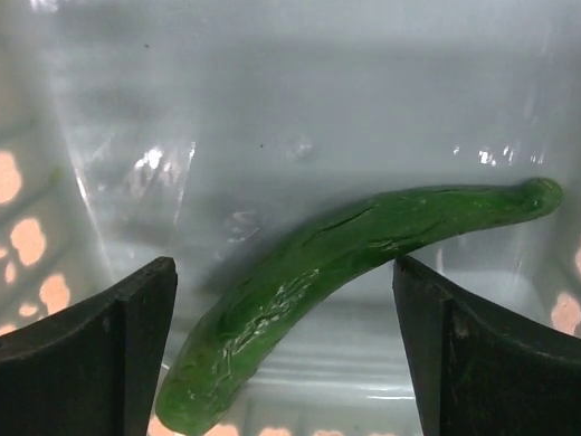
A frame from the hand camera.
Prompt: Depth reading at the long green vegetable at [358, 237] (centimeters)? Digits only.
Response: 12.9

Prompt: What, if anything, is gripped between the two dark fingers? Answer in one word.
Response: Nothing

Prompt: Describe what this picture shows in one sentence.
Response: A long, curved green vegetable lies in a pale container with openings in its sides, with two dark gripper fingers at the bottom of the view.

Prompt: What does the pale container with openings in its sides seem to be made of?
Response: It seems to be made of plastic.

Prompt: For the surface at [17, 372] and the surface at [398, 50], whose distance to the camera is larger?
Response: surface at [398, 50]

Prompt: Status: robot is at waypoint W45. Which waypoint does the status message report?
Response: The status message reports waypoint W45.

